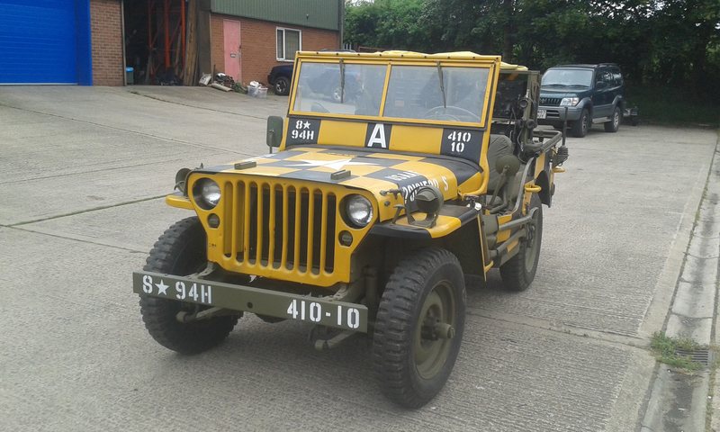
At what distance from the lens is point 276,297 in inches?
142

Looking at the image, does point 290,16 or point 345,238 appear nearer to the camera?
point 345,238

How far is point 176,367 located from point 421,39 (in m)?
28.1

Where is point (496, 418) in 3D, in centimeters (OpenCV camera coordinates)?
(73, 109, 377)

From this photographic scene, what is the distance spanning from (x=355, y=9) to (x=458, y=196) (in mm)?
30874

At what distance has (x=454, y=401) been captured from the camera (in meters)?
3.95

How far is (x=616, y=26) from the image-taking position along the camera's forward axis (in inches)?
915

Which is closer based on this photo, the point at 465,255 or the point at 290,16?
the point at 465,255

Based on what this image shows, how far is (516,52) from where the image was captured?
28438 mm

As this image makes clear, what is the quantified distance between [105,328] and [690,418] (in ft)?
12.2

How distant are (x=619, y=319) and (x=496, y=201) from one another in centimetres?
134

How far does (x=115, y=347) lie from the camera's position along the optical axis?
14.8ft

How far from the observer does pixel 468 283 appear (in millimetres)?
6156

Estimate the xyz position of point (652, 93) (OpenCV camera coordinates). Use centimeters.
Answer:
(1070, -449, 2561)

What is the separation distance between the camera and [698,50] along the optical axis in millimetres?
23219

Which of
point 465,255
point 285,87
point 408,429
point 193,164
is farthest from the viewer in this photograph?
point 285,87

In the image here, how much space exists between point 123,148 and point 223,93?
35.1 ft

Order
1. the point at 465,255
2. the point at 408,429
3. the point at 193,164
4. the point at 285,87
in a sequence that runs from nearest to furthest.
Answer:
1. the point at 408,429
2. the point at 465,255
3. the point at 193,164
4. the point at 285,87

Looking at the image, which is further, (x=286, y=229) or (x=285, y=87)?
(x=285, y=87)

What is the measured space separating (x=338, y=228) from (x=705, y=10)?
21334mm

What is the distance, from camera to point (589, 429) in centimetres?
370

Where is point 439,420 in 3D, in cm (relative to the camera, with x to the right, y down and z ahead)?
(42, 109, 373)

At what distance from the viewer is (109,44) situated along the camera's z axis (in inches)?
775
